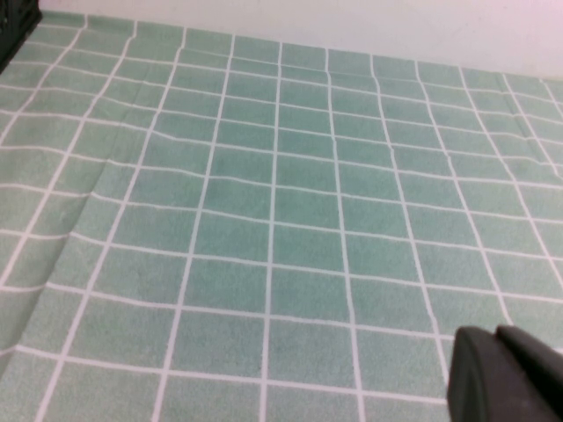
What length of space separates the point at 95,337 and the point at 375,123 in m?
0.29

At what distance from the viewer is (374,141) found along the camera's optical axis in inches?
16.90

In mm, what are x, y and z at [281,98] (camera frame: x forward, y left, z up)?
(454, -6, 102)

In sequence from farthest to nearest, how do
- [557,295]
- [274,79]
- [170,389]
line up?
[274,79] > [557,295] > [170,389]

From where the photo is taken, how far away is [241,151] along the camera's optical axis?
39.1 centimetres

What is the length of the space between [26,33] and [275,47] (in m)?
0.22

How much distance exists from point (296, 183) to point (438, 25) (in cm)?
25.3

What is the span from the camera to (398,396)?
0.876ft

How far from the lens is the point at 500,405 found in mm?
82

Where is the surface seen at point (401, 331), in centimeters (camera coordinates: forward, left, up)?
(29.6, -7.0, -6.3)

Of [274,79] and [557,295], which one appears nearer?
[557,295]

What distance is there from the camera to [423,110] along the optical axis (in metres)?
0.48

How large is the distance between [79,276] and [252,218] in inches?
4.35

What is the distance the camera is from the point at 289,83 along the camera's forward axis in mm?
475

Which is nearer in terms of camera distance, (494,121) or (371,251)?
(371,251)

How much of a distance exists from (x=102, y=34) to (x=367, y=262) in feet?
1.07

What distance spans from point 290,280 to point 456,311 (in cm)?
9.9

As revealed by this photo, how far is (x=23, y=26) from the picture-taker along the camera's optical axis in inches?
17.95

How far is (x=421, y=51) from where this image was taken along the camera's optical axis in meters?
0.53

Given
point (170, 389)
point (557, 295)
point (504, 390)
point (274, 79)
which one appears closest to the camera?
point (504, 390)

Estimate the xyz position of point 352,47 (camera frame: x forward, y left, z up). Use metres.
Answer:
(0.528, -0.077, 0.168)

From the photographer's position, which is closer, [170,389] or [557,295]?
[170,389]

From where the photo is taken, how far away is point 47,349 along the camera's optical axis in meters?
0.25
